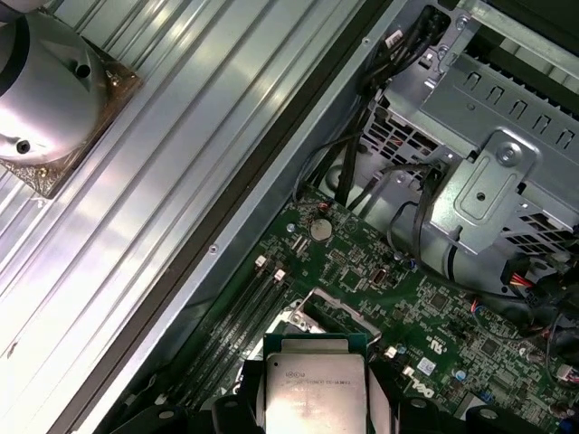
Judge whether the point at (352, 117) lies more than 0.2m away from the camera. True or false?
True
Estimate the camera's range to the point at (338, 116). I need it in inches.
11.9in
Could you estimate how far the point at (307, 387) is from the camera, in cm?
15.1cm
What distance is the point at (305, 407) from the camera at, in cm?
15.0cm
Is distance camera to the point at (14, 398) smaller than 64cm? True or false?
True
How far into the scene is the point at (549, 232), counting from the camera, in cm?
26.9cm
